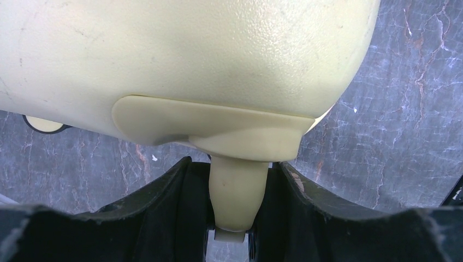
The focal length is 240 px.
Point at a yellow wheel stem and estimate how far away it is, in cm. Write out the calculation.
Pixel: (238, 192)
Opposite edges: (210, 197), (261, 203)
Span in the image = √((261 − 210)² + (203 − 197)²) = 51 px
True span ≈ 2.4 cm
Distance from the camera = focal length × true span / span in the image = 240 × 2.4 / 51 = 11.3 cm
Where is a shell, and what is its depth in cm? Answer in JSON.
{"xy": [180, 54], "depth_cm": 8.5}
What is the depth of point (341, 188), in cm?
32.4
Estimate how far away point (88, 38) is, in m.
0.087
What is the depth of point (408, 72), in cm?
29.2
